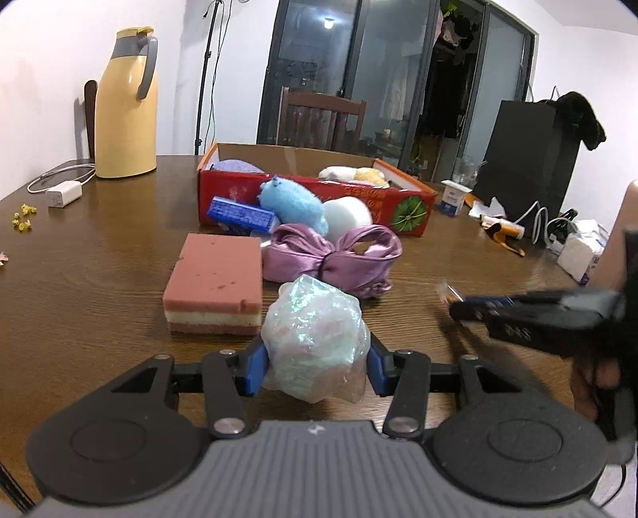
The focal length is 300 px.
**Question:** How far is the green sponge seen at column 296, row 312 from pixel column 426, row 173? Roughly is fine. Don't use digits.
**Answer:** Not in view.

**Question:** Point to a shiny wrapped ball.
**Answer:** column 313, row 330

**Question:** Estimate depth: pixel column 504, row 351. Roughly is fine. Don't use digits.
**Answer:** Twenty-four centimetres.

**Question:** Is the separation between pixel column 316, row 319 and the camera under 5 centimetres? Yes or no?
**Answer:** No.

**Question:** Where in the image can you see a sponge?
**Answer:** column 217, row 277

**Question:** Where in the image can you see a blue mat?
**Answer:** Blue mat not visible.

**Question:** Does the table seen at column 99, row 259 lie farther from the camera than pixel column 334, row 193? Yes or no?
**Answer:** No.

